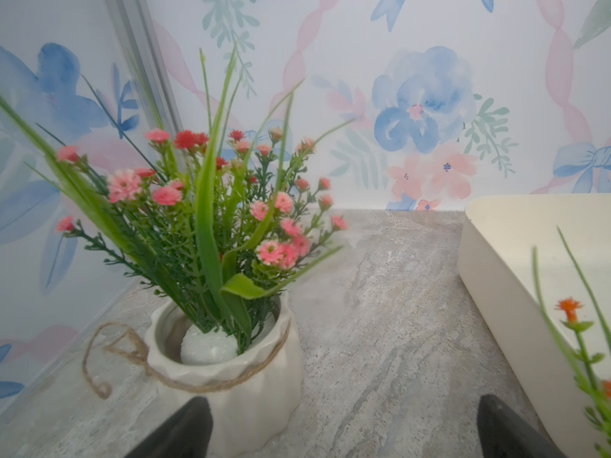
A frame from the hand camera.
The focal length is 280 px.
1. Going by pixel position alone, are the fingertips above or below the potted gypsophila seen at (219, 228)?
below
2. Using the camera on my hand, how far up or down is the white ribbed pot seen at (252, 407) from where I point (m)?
0.062 m down
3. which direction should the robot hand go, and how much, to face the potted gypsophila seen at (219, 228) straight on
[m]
0.060 m left; 0.037 m up
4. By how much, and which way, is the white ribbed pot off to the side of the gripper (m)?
0.054 m left
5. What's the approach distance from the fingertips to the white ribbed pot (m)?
0.043 m
